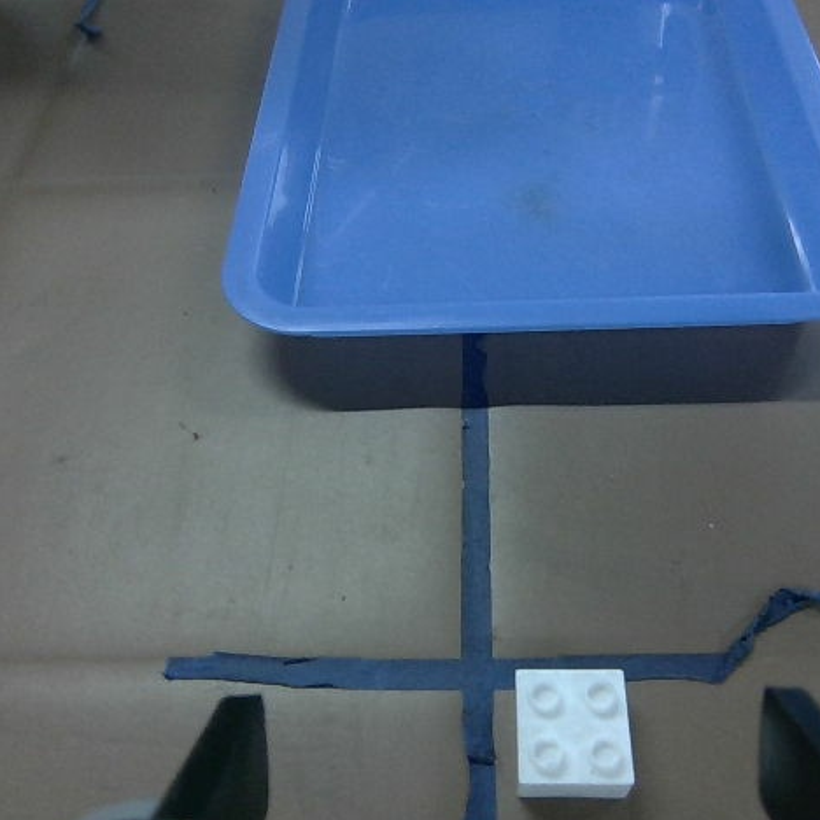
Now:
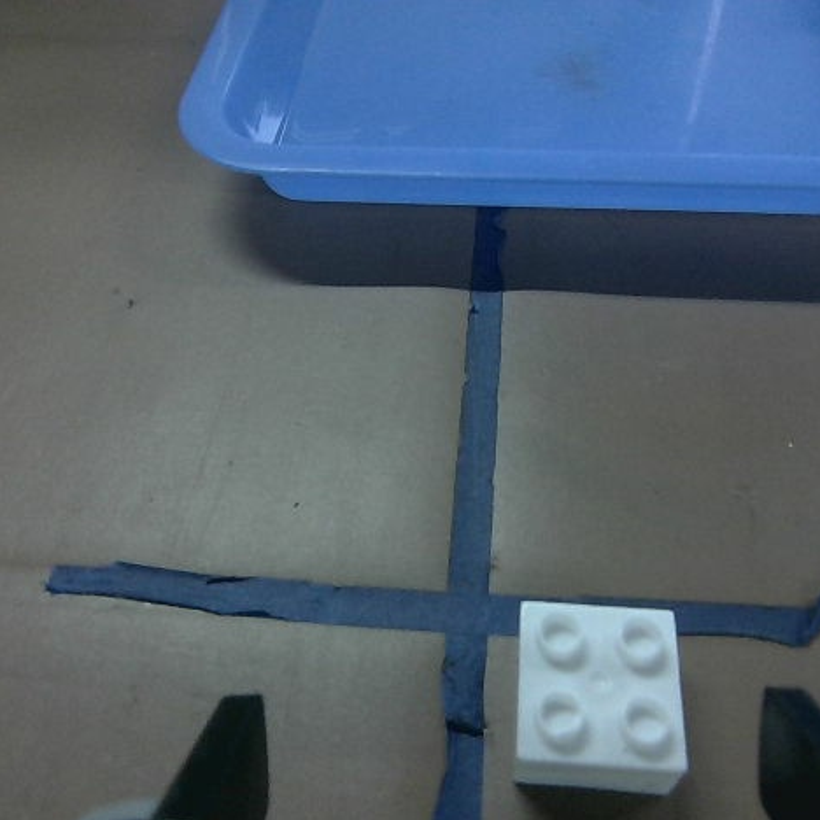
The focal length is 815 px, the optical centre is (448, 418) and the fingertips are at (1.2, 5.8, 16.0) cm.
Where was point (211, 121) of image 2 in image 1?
[248, 288]
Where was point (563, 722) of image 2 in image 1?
[549, 756]
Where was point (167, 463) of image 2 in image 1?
[242, 570]
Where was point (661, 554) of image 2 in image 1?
[616, 618]
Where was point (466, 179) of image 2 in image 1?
[455, 333]
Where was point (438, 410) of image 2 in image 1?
[445, 513]
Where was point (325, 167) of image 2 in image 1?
[342, 325]
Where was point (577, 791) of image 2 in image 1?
[563, 799]
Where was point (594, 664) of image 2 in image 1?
[569, 714]
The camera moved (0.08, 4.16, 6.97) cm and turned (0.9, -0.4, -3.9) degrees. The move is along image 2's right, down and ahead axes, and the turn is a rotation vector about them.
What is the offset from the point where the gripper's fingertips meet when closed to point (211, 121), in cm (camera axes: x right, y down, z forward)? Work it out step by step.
Match in image 1: (248, 288)
Lens distortion: small
With the camera's turn undone = (248, 288) rotated by (-0.9, 0.4, 3.9) degrees = (263, 288)
Disparity in y = 288 - 121 = 167 px
Pixels from centre = 288 - 418 = -130 px
Depth = (focal length * move down - pixels from centre * move ahead) / disparity = (815 * 4.16 - (-130) * 6.97) / 167 = (3390.4 - (-906.1)) / 167 = 4296.5 / 167 = 25.7 cm
Right of the camera = (x - centre x) * depth / focal length = (211 - 448) * 25.7 / 815 = -7.5 cm
Down from the camera = (y - centre y) * depth / focal length = (121 - 418) * 25.7 / 815 = -9.4 cm
Offset = (right, down, depth) - fingertips = (-7.5, -9.4, 25.7) - (1.2, 5.8, 16.0) = (-8.7, -15.2, 9.7) cm
Between the fingers? no
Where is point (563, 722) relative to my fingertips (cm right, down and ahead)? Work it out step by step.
Match in image 1: (549, 756)
Lens distortion: small
With the camera's turn undone = (549, 756) rotated by (-0.9, 0.4, 3.9) degrees = (532, 778)
Disparity in y = 778 - 722 = 56 px
Pixels from centre = 778 - 418 = 360 px
Depth = (focal length * move down - pixels from centre * move ahead) / disparity = (815 * 4.16 - 360 * 6.97) / 56 = (3390.4 - 2509.2) / 56 = 881.2 / 56 = 15.7 cm
Right of the camera = (x - centre x) * depth / focal length = (563 - 448) * 15.7 / 815 = 2.2 cm
Down from the camera = (y - centre y) * depth / focal length = (722 - 418) * 15.7 / 815 = 5.9 cm
Offset = (right, down, depth) - fingertips = (2.2, 5.9, 15.7) - (1.2, 5.8, 16.0) = (1.0, 0.1, -0.3) cm
Between the fingers? yes
